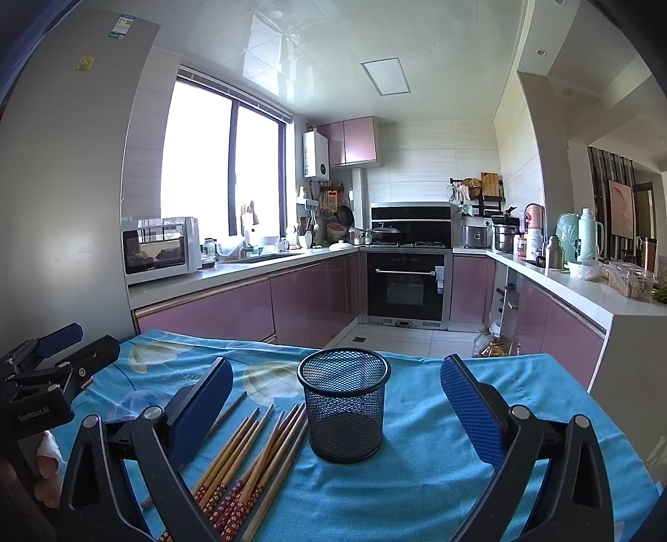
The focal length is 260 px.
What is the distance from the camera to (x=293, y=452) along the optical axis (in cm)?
23.4

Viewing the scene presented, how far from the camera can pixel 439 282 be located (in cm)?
227.1

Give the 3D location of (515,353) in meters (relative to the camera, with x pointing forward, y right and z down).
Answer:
(1.078, 0.955, 0.342)

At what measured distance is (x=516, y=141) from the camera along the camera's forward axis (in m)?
1.521

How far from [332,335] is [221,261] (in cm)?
107.7

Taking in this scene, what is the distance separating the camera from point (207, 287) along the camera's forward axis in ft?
3.026

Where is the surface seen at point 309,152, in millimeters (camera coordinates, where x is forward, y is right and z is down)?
(2495, -275, -1479)

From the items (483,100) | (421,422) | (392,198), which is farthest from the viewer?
(392,198)

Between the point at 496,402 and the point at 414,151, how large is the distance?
123.79 inches

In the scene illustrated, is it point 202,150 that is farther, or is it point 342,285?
point 342,285

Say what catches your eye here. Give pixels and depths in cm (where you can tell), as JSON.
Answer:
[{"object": "chopsticks", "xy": [241, 457], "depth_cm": 21.9}, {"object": "black mesh cup", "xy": [344, 410]}]

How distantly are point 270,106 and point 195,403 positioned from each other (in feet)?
8.770

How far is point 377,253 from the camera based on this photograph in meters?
2.485

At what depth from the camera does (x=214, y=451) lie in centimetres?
22.5

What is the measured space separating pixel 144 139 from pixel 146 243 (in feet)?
2.448

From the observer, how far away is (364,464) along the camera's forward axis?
0.218m

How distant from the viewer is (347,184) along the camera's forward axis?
9.843ft

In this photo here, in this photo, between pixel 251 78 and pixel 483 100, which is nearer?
pixel 251 78
